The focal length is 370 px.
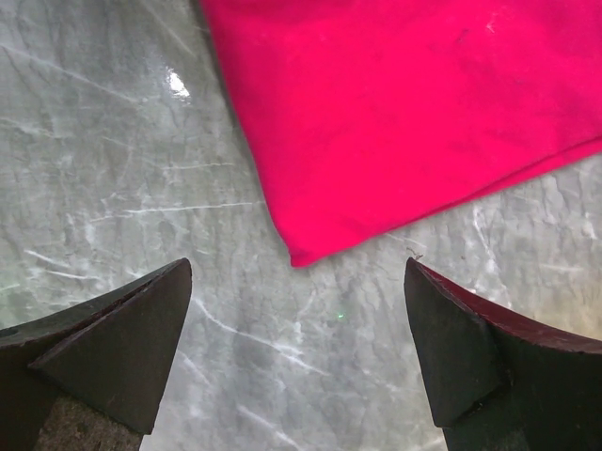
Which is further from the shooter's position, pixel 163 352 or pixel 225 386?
pixel 225 386

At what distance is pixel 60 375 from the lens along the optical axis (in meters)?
0.07

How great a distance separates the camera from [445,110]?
206 millimetres

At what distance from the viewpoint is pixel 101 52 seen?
0.637ft

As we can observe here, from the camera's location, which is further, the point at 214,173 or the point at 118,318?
the point at 214,173

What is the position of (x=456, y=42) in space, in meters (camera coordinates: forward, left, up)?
(0.203, -0.082, 0.100)

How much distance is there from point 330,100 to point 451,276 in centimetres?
12.6

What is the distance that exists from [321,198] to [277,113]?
0.170 ft

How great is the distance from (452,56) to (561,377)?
192mm

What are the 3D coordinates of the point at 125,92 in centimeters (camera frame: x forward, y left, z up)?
(19.7, 9.8, 7.0)

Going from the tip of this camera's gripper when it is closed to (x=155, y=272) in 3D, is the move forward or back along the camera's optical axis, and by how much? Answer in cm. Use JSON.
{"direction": "back", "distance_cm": 2.2}

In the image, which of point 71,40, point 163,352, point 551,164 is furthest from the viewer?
point 551,164

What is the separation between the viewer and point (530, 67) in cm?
20.6

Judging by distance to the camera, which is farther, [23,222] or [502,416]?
[23,222]

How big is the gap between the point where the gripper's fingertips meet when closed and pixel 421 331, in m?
0.05

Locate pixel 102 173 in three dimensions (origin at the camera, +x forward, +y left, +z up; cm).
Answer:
(20.1, 11.3, 2.7)

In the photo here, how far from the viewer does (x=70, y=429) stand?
3.03 inches

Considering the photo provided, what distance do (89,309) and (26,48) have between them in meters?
0.18

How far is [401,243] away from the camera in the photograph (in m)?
0.22

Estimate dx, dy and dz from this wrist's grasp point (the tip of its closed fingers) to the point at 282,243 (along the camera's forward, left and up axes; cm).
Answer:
(6.4, 0.9, 0.7)

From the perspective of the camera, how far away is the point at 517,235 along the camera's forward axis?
0.22 metres

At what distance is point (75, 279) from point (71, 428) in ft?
0.50

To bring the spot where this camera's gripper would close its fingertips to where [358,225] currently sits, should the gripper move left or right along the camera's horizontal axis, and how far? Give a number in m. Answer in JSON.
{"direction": "right", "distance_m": 0.034}

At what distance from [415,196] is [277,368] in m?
0.13

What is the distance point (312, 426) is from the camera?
0.23 m

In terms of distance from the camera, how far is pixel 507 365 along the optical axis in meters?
0.07

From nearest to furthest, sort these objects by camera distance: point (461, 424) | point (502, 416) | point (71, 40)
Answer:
point (502, 416)
point (461, 424)
point (71, 40)
